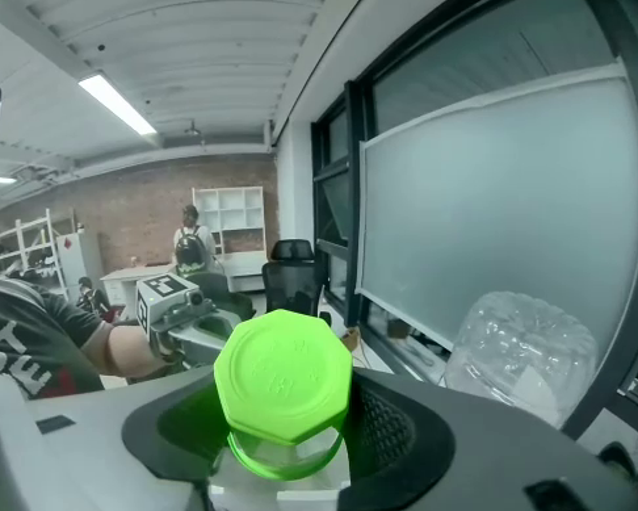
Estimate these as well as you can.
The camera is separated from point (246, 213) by 2.99 m.
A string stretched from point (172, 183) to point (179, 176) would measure 0.15 m.
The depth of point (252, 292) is 3.33 m.
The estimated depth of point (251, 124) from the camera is 2.62 m.
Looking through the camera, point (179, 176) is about 2.65 m away.
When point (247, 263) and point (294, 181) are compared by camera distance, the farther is point (247, 263).
